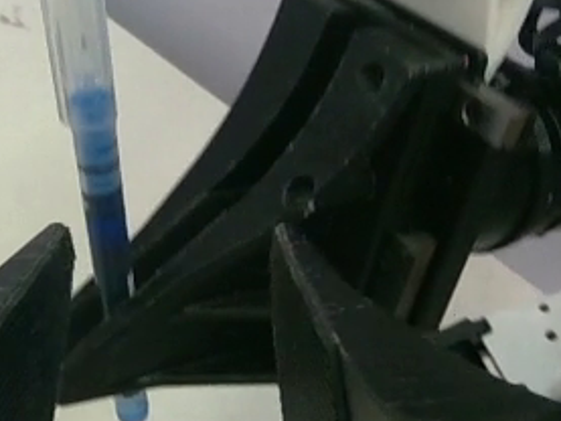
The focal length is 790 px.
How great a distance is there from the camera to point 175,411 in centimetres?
56.0

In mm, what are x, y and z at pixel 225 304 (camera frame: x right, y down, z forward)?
(-15, 24, 209)

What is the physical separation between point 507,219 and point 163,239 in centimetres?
10.1

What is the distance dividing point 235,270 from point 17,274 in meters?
0.09

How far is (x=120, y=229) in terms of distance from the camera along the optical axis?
0.19 m

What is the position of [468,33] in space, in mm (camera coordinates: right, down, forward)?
(47, -44, 199)

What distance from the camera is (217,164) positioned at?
213 millimetres

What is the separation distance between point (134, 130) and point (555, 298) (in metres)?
0.39

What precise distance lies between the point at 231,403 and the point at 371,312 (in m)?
0.50

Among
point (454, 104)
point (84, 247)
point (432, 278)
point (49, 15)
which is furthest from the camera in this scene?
point (84, 247)

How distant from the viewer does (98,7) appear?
0.15 metres

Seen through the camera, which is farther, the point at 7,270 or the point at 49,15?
the point at 49,15

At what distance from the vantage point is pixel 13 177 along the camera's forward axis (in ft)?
2.02

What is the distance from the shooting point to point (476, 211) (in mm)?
208

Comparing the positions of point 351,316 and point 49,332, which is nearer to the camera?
point 351,316

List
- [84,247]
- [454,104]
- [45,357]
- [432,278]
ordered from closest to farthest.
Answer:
[45,357]
[454,104]
[432,278]
[84,247]

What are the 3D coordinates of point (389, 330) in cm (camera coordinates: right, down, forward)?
(1.3, 1.5, 10.0)

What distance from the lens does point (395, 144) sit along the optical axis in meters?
0.19

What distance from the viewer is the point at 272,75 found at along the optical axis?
0.696 feet

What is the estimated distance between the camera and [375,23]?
0.674 feet

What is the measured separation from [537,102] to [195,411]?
392 millimetres

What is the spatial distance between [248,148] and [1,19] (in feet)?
1.97

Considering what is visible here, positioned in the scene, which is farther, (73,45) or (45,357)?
(73,45)
